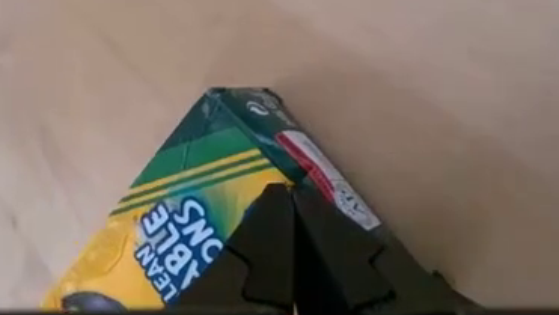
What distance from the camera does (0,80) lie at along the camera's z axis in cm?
21.4

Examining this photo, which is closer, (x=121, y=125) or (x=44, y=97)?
(x=121, y=125)

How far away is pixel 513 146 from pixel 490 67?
0.018m

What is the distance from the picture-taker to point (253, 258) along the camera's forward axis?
0.072 metres

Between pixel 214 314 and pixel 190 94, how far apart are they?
0.410 ft

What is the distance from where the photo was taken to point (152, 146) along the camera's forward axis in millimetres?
166

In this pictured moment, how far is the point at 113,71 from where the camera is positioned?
6.84 inches

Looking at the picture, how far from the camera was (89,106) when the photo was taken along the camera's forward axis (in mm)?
182

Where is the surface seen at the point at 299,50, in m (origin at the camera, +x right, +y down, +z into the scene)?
(0.005, -0.030, 0.135)

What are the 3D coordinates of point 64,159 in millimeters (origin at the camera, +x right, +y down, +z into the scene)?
(-87, 1, 192)

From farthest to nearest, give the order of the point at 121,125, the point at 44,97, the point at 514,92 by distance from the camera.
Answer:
the point at 44,97, the point at 121,125, the point at 514,92

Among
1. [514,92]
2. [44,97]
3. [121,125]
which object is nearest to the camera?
[514,92]

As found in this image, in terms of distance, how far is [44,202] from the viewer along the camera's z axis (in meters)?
0.200

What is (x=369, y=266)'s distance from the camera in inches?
2.79

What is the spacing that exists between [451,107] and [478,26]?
0.019 m

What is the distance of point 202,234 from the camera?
0.409 ft

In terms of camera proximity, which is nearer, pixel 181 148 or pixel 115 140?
pixel 181 148

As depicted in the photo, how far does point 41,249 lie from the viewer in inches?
8.00

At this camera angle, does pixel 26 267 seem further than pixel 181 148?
Yes

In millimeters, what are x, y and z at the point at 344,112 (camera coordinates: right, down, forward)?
(17, -12, 129)

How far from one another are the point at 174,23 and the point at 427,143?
3.53 inches

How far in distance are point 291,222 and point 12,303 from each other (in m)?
0.188
